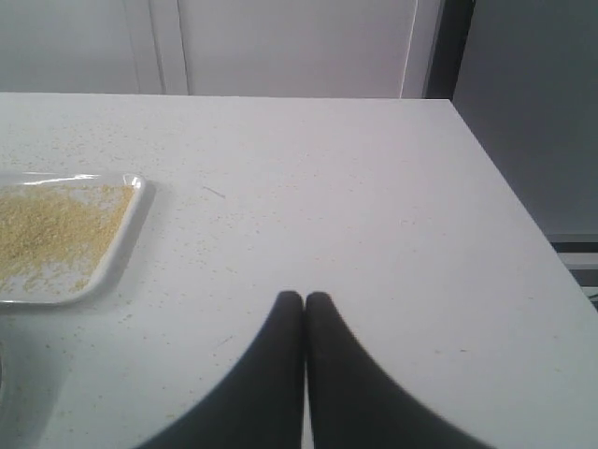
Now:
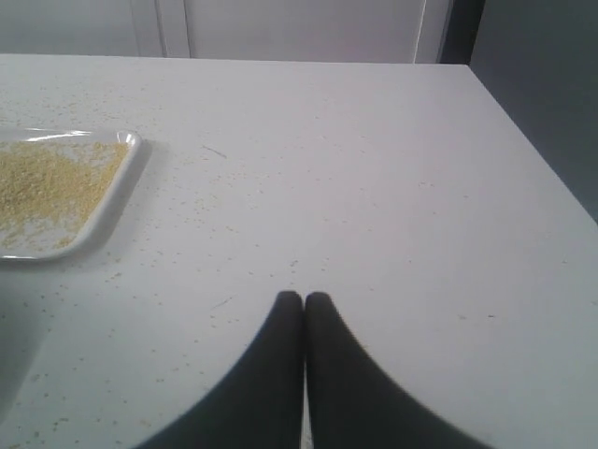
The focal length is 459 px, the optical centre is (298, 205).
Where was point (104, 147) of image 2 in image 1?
[111, 189]
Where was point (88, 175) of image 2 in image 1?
[98, 218]
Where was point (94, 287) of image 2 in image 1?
[108, 328]
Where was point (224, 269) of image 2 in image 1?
[225, 309]
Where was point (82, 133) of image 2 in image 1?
[91, 176]
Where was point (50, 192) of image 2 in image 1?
[64, 236]
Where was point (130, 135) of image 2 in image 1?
[135, 178]
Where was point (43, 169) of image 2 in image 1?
[56, 213]
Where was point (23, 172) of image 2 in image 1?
[38, 216]
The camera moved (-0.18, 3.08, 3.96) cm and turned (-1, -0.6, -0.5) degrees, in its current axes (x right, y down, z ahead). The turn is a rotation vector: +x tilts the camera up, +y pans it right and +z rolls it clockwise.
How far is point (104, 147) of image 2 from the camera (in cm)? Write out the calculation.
In image 1: (111, 189)
Lens distortion: small
With the camera's turn undone = (111, 189) rotated by (1, 0.6, 0.5) degrees = (117, 179)
Disparity in y = 179 − 147 = 32 px
Pixels from centre = 179 − 205 = -26 px
Depth = (focal length × move down − pixels from centre × move ahead) / disparity = (459 × 3.08 − (-26) × 3.96) / 32 = (1413.72 − (-102.96)) / 32 = 1516.68 / 32 = 47.4 cm
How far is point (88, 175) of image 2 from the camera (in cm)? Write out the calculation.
In image 1: (98, 218)
Lens distortion: small
With the camera's turn undone = (98, 218) rotated by (1, 0.6, 0.5) degrees = (104, 208)
Disparity in y = 208 − 175 = 33 px
Pixels from centre = 208 − 205 = 3 px
Depth = (focal length × move down − pixels from centre × move ahead) / disparity = (459 × 3.08 − 3 × 3.96) / 33 = (1413.72 − 11.88) / 33 = 1401.84 / 33 = 42.5 cm
